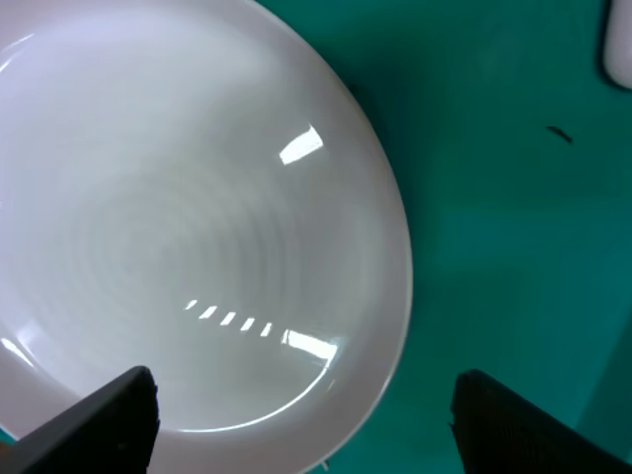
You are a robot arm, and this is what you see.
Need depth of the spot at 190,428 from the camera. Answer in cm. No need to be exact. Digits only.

18

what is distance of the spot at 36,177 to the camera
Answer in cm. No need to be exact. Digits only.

15

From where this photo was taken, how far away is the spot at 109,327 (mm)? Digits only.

168

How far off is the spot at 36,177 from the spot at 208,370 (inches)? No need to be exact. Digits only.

4

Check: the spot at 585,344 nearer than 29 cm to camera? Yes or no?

Yes

